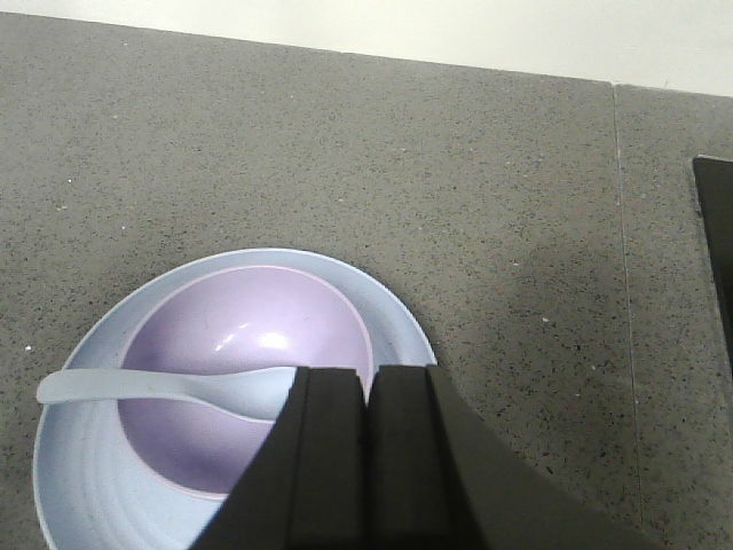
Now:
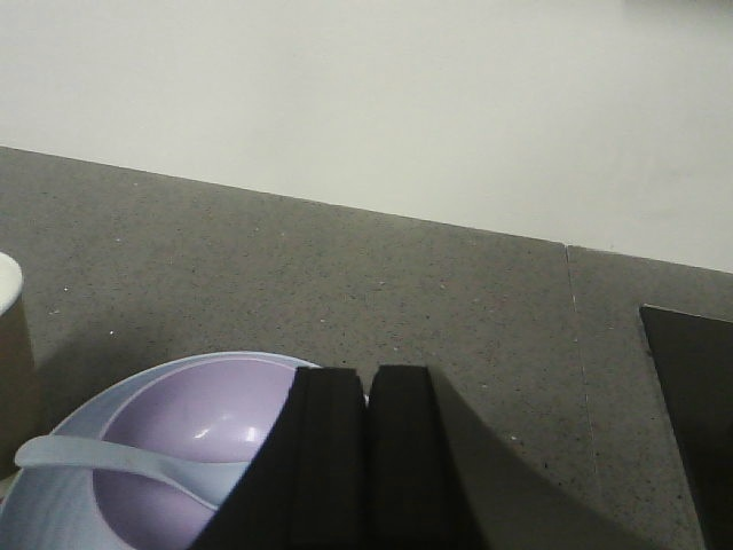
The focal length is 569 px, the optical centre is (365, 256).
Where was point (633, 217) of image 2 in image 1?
[696, 46]
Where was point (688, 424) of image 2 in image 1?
out of view
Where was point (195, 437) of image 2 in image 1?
[217, 348]
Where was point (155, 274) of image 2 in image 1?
[159, 156]
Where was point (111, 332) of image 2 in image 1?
[123, 228]
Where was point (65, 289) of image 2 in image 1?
[69, 180]
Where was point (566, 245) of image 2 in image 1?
[613, 85]
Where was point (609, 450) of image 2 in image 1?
[647, 328]
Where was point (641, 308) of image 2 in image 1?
[695, 160]
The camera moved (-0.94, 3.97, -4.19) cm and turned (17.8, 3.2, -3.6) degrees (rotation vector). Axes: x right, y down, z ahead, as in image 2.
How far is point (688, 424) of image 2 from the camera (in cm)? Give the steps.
Same point in image 1: out of view, so can't triangulate
Depth by eye ≈ 41.9 cm
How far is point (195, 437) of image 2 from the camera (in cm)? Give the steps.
Same point in image 1: (217, 348)
Lens distortion: small
Corrected for the turn = (217, 348) rotated by (-17.8, -3.2, 3.6) degrees = (152, 537)
Parallax in y = 537 - 437 = 100 px
Pixels from centre = 537 - 256 = 281 px
Depth = (focal length · move down - pixels from centre · move ahead) / parallax = (569 · 3.97 - 281 · (-4.19)) / 100 = (2258.93 - (-1177.39)) / 100 = 3436.32 / 100 = 34.4 cm
